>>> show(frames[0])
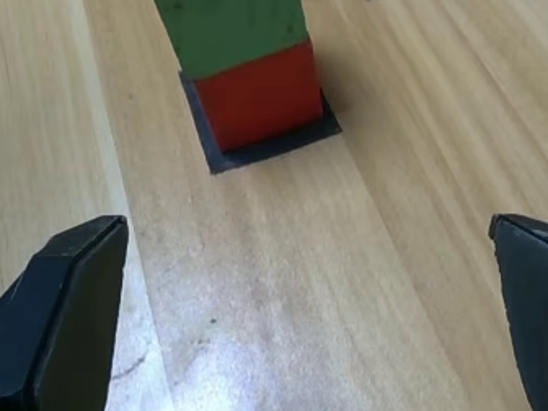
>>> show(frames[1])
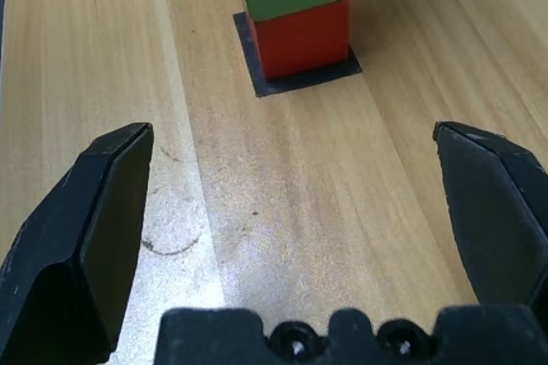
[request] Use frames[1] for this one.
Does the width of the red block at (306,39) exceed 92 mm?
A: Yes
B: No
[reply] B
